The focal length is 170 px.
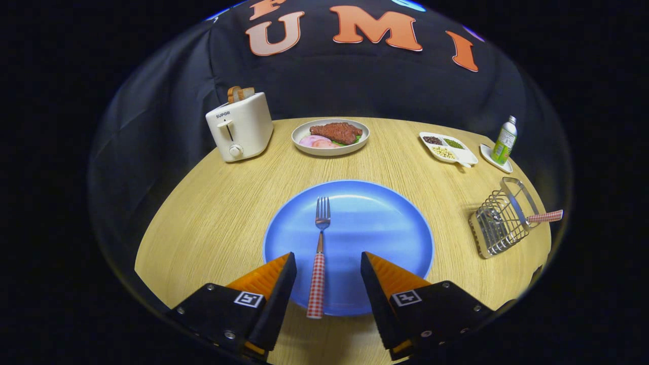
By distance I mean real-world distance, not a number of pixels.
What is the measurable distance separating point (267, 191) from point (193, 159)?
2.395ft

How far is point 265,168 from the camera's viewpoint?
345 mm

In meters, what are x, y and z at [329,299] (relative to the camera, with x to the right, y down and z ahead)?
(0.001, 0.135, 0.139)

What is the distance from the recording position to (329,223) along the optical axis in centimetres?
21.9

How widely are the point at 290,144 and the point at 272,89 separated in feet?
1.41

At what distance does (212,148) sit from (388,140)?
0.88m

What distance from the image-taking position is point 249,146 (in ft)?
1.13

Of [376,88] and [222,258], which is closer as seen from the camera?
[222,258]

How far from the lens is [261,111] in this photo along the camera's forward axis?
357 mm

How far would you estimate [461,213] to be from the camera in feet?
0.68

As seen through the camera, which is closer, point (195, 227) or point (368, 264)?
point (368, 264)

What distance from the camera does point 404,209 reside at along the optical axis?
0.21 metres

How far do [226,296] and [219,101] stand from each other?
0.98 m

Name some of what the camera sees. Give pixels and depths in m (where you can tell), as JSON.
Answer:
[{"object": "white toaster", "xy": [240, 126], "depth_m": 0.298}, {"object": "fork", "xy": [318, 253], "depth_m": 0.167}, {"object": "small bottle", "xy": [504, 141]}, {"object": "wire cutlery holder", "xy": [499, 217]}, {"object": "blue plate", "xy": [375, 228], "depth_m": 0.207}, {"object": "red-checked handle", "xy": [545, 217]}]

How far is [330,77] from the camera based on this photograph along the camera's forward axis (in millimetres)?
499

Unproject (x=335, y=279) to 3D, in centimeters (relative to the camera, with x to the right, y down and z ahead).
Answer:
(0.8, 11.5, 16.0)

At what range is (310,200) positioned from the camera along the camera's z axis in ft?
0.79

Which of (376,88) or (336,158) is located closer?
(336,158)
